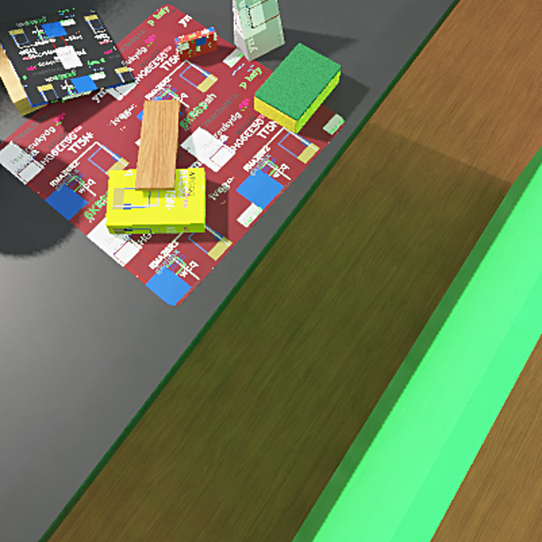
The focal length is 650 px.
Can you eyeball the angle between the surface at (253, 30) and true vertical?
21 deg
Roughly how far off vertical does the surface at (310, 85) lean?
90 deg
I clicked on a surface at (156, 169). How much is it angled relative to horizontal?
13 deg
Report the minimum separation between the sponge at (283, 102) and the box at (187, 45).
4.2 in
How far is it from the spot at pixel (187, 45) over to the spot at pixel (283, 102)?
6.7 in
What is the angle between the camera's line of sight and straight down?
21 deg
